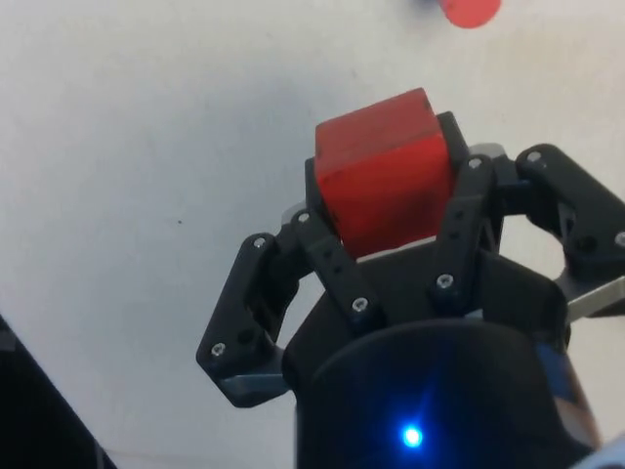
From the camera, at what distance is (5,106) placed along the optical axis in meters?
0.388

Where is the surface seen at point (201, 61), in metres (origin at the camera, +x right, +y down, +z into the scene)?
(-0.070, -0.114, 0.371)

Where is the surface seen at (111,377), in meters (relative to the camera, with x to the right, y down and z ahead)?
(-0.186, 0.122, 0.549)

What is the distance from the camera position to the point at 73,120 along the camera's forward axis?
394 millimetres

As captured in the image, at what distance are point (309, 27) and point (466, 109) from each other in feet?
0.380

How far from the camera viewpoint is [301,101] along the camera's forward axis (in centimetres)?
38.7

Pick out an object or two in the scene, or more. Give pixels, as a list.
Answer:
- red cube [382, 179]

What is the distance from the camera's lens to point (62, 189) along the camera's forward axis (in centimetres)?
42.6

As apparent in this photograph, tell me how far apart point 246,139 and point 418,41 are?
12.7cm

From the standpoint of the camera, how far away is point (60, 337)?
517 millimetres

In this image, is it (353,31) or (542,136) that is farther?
(542,136)

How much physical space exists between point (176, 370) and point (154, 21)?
312 mm

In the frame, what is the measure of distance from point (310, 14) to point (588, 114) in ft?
0.638

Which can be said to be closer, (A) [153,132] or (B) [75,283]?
(A) [153,132]

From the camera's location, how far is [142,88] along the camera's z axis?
0.381 m

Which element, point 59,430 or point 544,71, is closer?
point 544,71

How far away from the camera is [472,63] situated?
0.374 meters

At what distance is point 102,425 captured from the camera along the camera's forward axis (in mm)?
592
